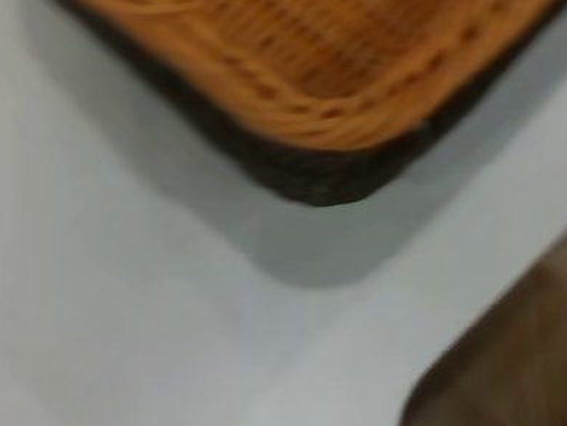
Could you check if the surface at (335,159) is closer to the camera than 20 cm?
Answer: No
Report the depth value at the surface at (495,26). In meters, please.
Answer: 0.271 m
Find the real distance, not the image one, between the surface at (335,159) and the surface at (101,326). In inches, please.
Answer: 6.0 in
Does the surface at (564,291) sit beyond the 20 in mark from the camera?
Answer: Yes
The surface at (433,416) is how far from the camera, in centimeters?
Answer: 110.1 cm
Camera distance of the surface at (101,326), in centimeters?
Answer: 38.5 cm
